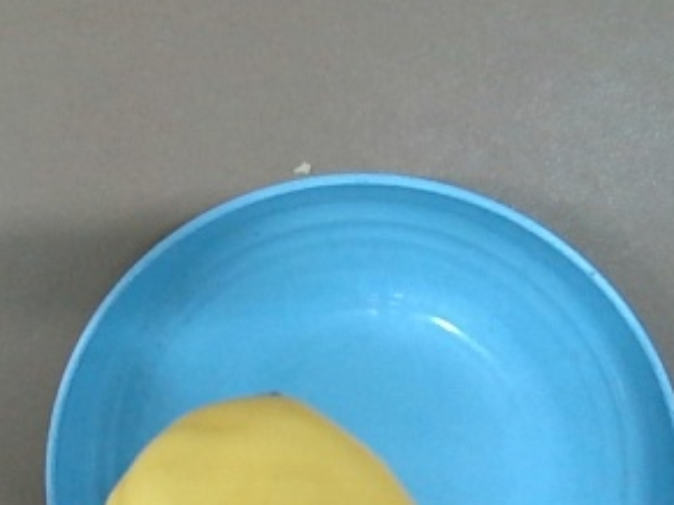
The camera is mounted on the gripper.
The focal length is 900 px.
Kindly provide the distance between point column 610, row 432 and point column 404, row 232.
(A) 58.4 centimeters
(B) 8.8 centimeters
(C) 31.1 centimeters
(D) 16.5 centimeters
(B) 8.8 centimeters
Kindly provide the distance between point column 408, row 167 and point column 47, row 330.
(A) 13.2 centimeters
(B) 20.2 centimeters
(A) 13.2 centimeters
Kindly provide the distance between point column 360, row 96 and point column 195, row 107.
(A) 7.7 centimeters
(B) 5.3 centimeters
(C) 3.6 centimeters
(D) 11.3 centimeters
(B) 5.3 centimeters
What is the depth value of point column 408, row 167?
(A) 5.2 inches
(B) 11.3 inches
(B) 11.3 inches
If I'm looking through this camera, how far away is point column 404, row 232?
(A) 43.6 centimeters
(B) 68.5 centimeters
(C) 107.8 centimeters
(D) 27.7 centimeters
(D) 27.7 centimeters
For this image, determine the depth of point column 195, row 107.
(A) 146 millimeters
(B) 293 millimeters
(B) 293 millimeters
